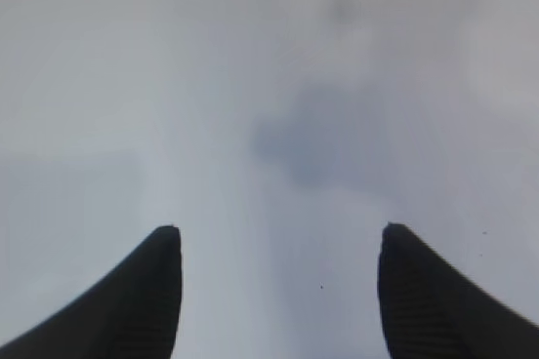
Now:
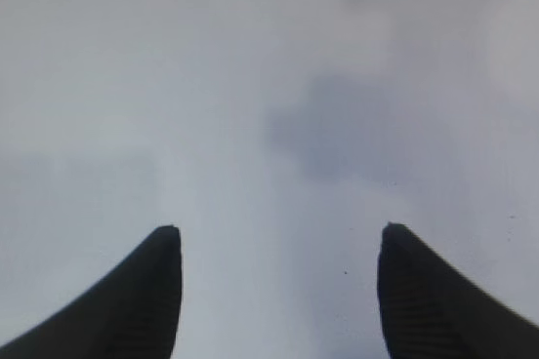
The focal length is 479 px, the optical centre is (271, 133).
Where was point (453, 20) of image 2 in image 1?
[431, 38]
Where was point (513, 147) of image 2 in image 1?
[488, 162]
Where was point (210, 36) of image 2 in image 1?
[193, 50]
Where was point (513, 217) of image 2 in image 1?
[488, 230]
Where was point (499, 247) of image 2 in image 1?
[475, 260]
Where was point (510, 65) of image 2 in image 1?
[485, 83]
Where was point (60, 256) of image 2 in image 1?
[38, 269]
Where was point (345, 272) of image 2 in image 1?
[325, 285]
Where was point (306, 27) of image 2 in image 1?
[288, 43]
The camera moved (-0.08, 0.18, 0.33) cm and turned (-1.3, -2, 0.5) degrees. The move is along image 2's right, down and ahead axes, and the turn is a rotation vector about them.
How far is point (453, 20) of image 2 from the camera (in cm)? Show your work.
Same point in image 1: (431, 38)
Lens distortion: small
Without the rotation = (431, 38) rotated by (1.3, 2, -0.5) degrees = (450, 24)
Disparity in y = 24 − 20 = 4 px, too small to triangulate
Depth by eye ≈ 31.3 cm
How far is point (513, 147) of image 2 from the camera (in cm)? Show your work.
Same point in image 1: (488, 162)
Lens distortion: small
Without the rotation = (488, 162) rotated by (1.3, 2, -0.5) degrees = (508, 149)
Disparity in x = 508 − 513 = -5 px, too small to triangulate
Depth by eye ≈ 29.8 cm
